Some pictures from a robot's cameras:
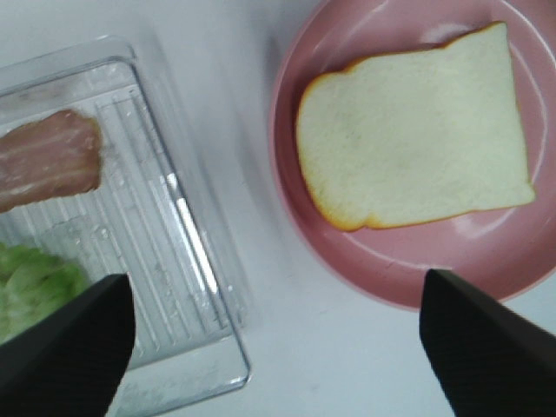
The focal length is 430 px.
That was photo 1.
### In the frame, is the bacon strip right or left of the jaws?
Left

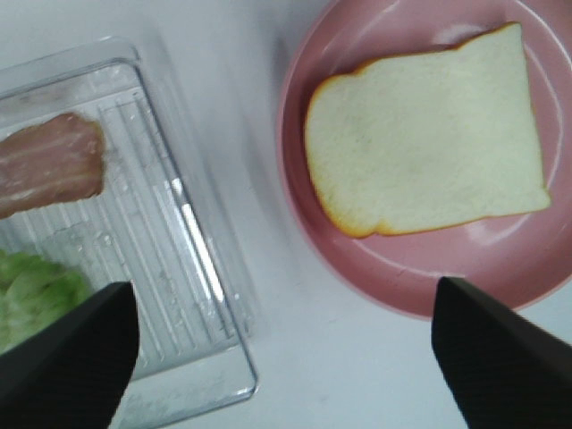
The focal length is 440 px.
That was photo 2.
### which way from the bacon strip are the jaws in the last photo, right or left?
Right

